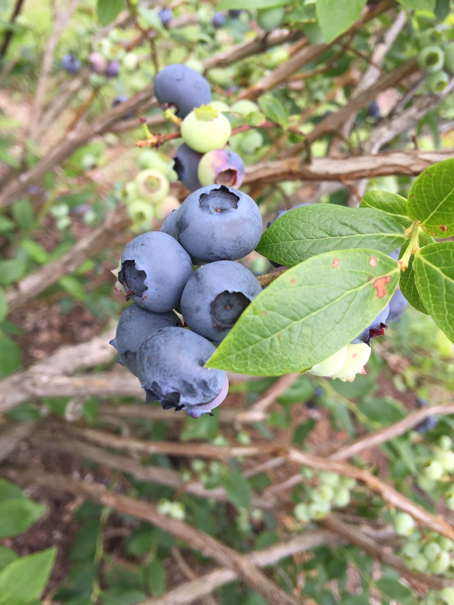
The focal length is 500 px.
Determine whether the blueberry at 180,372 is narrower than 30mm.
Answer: Yes.
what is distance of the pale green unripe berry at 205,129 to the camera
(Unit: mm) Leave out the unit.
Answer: 125
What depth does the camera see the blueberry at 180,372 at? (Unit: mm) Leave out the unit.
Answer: 83
